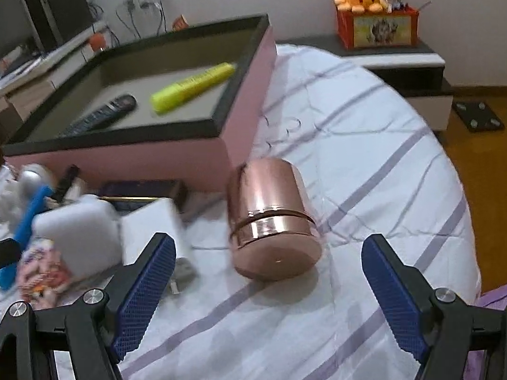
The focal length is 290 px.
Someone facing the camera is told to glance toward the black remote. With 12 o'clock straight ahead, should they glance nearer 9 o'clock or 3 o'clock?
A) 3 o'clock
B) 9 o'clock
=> A)
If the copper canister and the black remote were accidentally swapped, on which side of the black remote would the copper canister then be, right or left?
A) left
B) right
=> A)
